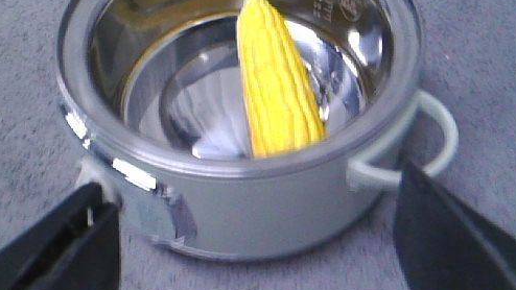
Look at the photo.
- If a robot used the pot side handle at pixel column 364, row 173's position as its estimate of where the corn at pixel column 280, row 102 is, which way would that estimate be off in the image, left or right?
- Right.
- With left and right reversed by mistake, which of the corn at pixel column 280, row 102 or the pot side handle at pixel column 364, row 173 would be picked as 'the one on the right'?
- The corn.
